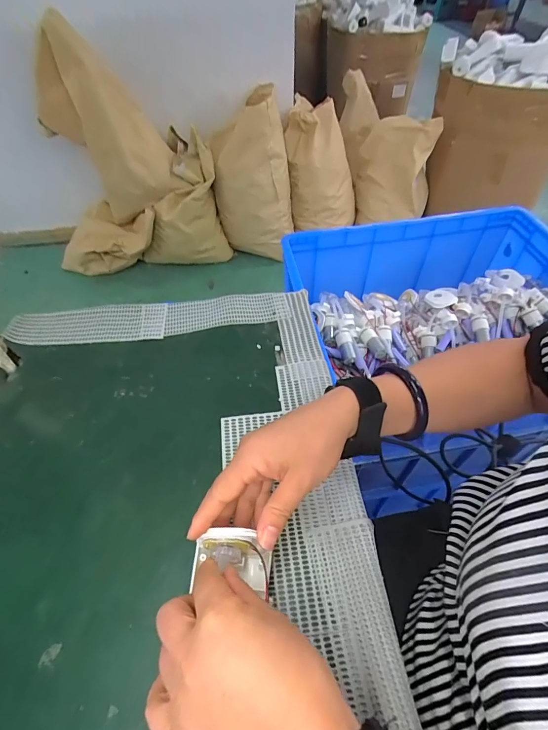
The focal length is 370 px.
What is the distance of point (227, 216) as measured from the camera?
168.1cm

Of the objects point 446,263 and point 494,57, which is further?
point 494,57

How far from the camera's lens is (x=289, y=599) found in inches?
11.92

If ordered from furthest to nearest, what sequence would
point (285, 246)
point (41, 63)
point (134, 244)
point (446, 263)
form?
point (134, 244), point (41, 63), point (446, 263), point (285, 246)

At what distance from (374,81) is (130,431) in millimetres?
2438

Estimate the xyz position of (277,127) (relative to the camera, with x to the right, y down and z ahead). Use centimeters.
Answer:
(1.3, -95.5, 147.7)

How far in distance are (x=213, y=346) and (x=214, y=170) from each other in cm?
132.3

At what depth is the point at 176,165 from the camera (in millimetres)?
1562

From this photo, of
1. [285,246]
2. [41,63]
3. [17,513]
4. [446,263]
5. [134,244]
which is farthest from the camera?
[134,244]

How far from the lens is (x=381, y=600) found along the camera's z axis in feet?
0.993

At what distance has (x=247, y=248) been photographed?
1.805 meters

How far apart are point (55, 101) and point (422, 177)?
149.9 centimetres

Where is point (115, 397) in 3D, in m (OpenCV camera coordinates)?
(-0.187, 0.039, 0.433)

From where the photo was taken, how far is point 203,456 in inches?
15.06

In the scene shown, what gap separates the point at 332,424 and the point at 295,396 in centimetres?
14.8

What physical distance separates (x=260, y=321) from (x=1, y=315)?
190.4 cm

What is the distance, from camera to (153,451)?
0.388m

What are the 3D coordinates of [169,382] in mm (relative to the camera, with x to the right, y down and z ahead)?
(-127, 21, 446)

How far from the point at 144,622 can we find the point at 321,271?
0.690 meters

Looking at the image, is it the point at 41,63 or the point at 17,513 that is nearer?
the point at 17,513

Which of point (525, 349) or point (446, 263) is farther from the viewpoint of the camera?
point (446, 263)

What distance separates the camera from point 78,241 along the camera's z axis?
5.595ft

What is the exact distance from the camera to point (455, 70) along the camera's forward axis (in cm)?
137.5
